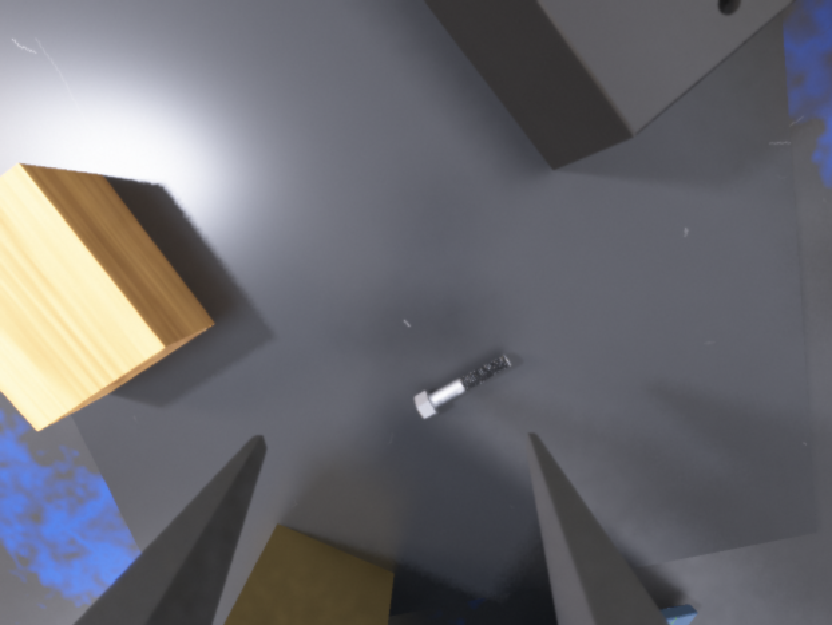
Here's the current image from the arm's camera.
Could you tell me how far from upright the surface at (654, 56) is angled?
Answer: 90°
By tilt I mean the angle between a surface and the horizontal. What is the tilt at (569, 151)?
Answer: 90°
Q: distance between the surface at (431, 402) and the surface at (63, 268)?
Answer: 13 centimeters
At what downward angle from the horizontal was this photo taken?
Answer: 77°
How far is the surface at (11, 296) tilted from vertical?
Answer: 90°
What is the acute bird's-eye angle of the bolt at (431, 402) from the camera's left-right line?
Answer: 32°
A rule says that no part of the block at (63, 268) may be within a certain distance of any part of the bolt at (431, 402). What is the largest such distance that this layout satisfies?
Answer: 8 centimeters
